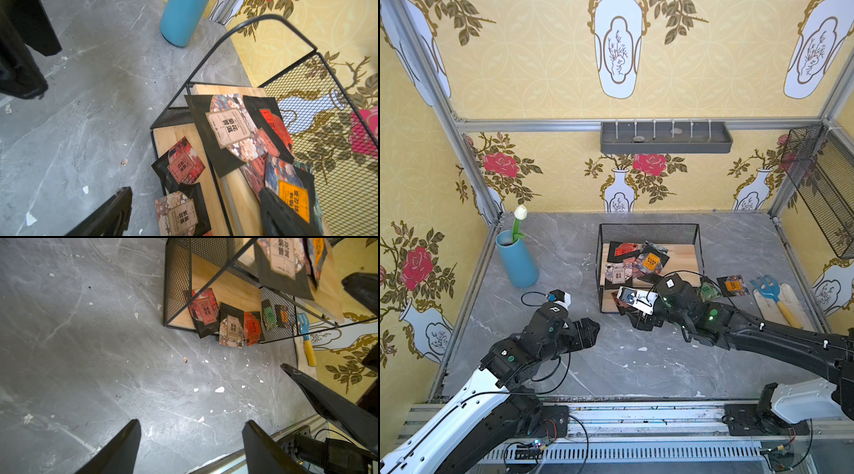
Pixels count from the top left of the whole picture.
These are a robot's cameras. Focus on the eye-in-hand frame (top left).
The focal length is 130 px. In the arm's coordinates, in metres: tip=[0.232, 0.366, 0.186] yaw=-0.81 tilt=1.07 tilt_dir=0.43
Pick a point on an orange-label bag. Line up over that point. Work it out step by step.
Orange-label bag: at (292, 196)
Spot straight below the gripper: (141, 196)
Offset right in the picture ≈ 0.132 m
Offset up in the picture ≈ 0.001 m
Picture right, in the arm's axes = (cos(yaw), sin(yaw)) = (cos(-0.81), sin(-0.81)) = (0.689, -0.724)
Picture up, in the arm's axes = (-sin(yaw), cos(yaw)) = (0.724, 0.689)
Move = offset right · picture right + offset up · picture up = 0.132 · (0.689, -0.724) + 0.001 · (0.724, 0.689) = (0.092, -0.095) m
Goal = tip + move = (0.232, 0.366) + (0.092, -0.095) = (0.324, 0.271) m
Length of the move = √(0.092² + (-0.095)²) = 0.132 m
Lined up to begin with (within 0.02 m)? 0.132 ≥ 0.02, so no
